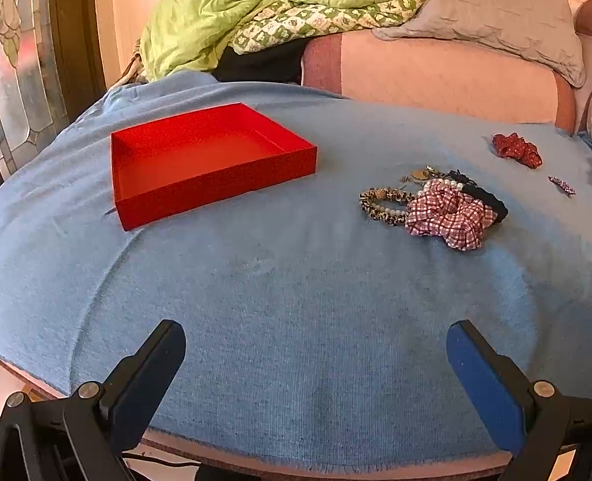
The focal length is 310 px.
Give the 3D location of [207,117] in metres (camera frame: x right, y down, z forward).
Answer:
(-0.151, -0.204, 0.477)

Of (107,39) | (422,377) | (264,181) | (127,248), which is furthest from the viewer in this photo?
(107,39)

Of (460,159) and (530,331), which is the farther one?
(460,159)

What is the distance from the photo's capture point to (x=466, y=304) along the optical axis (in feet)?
0.684

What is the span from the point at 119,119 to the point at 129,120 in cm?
5.4

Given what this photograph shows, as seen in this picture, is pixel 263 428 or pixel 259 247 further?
pixel 259 247

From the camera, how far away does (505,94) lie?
60.3 cm

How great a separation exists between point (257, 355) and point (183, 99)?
0.591 meters

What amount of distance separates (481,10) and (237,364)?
91.2 centimetres

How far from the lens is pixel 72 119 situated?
87.8 centimetres

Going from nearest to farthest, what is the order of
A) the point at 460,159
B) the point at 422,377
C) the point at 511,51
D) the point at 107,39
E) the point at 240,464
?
the point at 240,464, the point at 422,377, the point at 460,159, the point at 511,51, the point at 107,39

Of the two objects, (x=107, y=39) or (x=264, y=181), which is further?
(x=107, y=39)

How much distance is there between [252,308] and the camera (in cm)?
21.8

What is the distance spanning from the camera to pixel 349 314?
211mm

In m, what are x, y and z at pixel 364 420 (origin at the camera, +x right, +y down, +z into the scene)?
(0.038, 0.106, 0.156)

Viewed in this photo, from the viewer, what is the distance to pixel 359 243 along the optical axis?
269 mm

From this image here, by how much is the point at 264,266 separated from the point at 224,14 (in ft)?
2.415

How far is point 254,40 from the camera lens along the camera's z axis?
677 mm

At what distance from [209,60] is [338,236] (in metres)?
0.694

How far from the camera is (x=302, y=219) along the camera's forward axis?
0.980 ft

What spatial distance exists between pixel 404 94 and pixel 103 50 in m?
1.153

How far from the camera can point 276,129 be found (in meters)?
0.424

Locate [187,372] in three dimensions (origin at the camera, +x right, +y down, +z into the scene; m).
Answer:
(-0.072, 0.086, 0.181)
